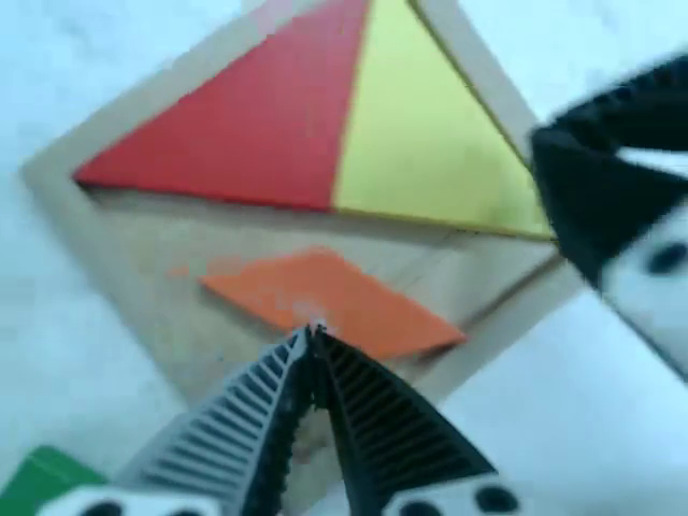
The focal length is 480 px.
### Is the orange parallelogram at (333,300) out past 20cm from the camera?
no

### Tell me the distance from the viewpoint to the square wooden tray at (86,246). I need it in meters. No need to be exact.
0.13m

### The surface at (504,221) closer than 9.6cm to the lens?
no

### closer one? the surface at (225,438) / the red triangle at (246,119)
the surface at (225,438)

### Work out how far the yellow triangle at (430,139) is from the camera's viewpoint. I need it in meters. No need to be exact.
0.13m

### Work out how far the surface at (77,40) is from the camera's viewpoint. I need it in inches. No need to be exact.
5in

